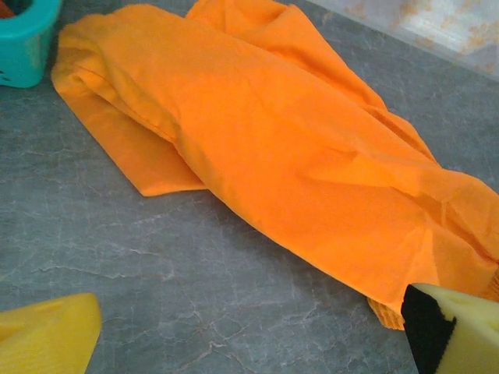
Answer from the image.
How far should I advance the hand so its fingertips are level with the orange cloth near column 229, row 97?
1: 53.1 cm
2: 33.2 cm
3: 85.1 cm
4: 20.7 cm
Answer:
4
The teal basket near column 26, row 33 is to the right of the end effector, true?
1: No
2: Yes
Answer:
1
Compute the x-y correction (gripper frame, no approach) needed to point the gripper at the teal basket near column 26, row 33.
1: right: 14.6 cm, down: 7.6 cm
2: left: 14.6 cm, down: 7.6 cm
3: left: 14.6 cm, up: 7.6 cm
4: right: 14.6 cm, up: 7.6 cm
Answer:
3
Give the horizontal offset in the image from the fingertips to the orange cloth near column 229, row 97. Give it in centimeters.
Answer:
left: 1.9 cm
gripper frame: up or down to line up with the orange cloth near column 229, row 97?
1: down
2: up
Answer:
2
